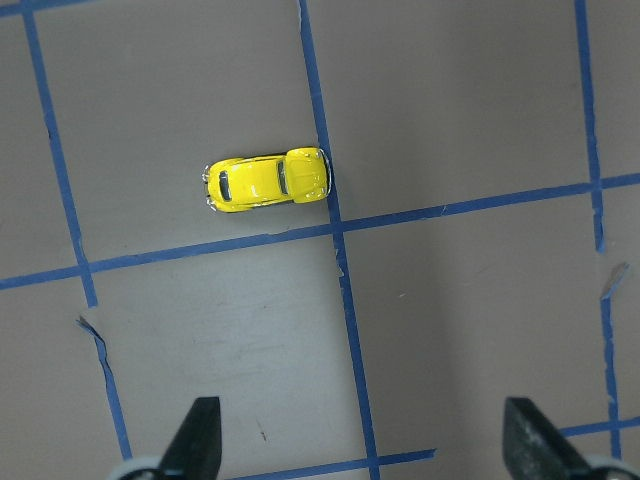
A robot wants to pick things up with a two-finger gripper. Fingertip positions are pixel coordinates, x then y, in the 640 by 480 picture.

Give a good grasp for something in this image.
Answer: [[265, 145], [276, 214]]

